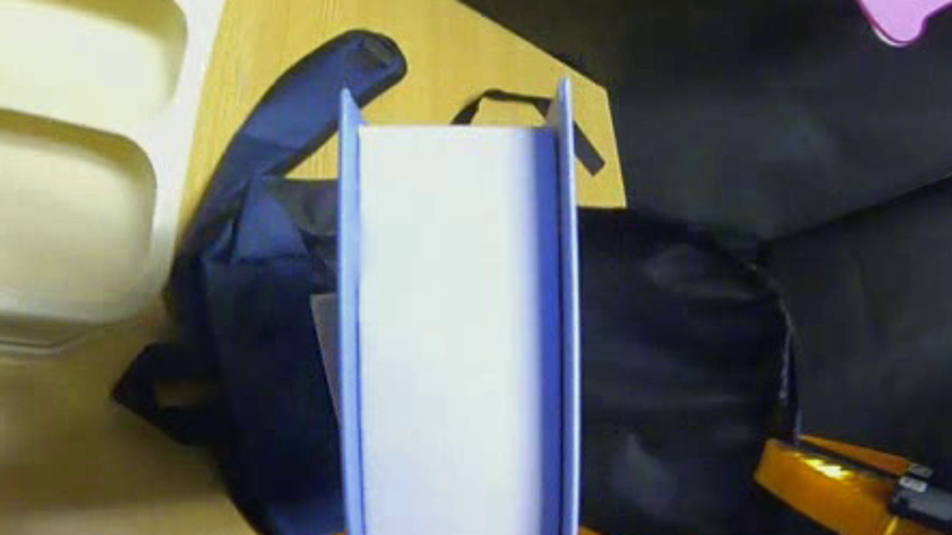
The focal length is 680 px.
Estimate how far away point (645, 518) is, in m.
0.30
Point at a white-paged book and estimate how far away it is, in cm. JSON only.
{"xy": [456, 194], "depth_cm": 10.9}
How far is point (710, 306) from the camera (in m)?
0.29
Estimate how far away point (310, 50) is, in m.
0.51
